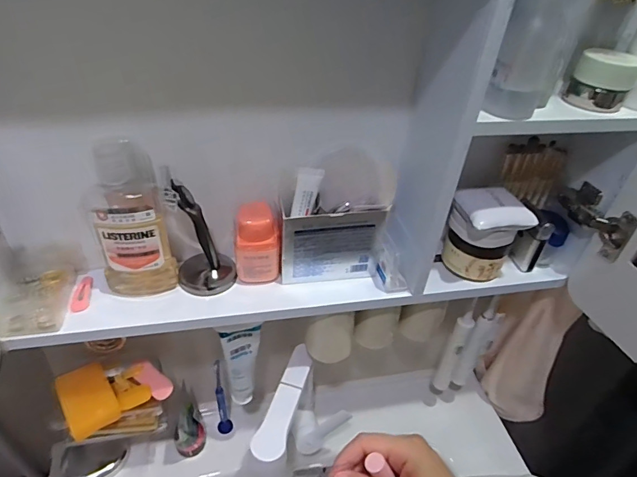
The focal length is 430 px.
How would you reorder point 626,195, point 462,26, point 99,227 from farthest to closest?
point 626,195 → point 99,227 → point 462,26

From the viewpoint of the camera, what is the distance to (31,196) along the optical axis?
45.9 centimetres

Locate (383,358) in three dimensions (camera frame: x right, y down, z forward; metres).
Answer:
(0.118, 0.222, 0.792)

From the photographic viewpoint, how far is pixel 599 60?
417mm

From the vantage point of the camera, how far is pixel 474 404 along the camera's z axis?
0.793 meters

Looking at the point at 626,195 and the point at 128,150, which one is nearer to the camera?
the point at 128,150

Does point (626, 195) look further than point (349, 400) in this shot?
No

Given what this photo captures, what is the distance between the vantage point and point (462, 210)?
1.667 feet

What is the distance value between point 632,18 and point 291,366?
1.827 ft

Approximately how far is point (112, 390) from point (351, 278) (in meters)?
0.342

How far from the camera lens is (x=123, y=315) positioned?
47.4 cm

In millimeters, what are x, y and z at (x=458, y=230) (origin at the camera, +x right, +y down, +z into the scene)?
(169, -9, 528)

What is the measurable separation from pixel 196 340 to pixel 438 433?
0.468 m

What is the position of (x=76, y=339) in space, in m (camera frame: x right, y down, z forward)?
(-0.257, 0.108, 0.451)

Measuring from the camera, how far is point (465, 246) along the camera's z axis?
1.747 feet

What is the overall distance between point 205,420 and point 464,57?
662mm

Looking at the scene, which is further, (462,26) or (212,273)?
(212,273)

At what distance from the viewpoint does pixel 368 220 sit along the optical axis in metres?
0.484

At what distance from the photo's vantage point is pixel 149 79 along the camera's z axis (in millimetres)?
483

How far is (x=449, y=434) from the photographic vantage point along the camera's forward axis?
776 mm

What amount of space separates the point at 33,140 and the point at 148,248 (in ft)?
0.538

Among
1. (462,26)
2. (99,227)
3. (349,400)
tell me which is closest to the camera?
(462,26)

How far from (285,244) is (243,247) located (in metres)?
0.048
